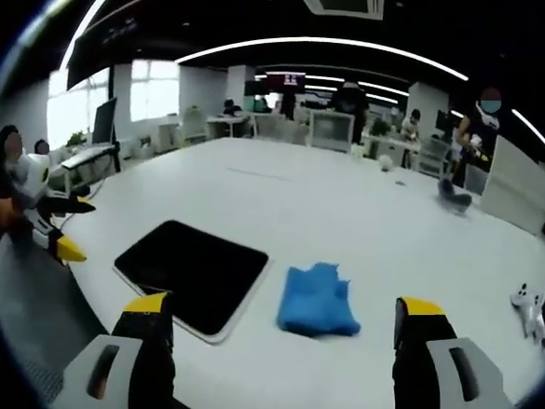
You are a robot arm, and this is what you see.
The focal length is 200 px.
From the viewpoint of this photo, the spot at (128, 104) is 11.5 feet away.
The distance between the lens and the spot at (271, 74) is 8.6 feet.
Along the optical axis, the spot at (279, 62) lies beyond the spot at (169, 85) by 2.5 feet.
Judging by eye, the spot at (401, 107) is 15.5 feet from the camera.
